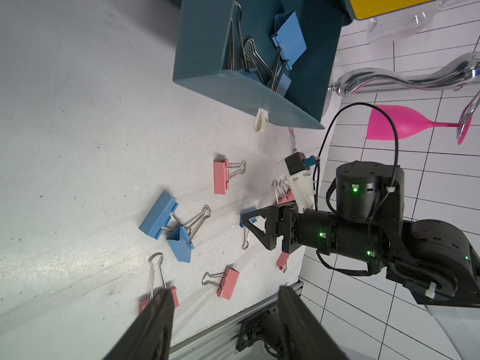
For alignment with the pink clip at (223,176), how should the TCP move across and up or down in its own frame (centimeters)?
right 0.6 cm, down 5.2 cm
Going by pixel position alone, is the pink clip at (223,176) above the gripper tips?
yes
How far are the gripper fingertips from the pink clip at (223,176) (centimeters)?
roughly 23.3 cm
